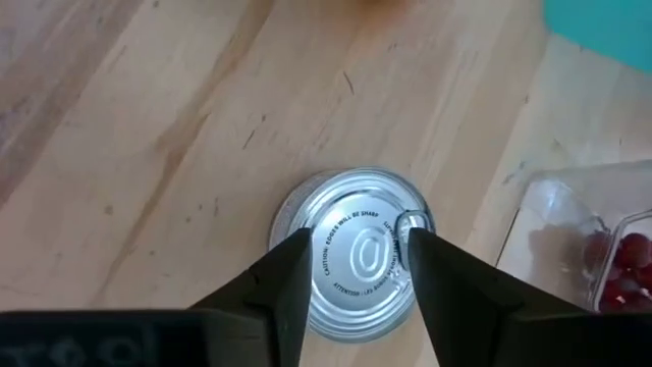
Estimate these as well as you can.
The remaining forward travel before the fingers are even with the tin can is 3.9 cm.
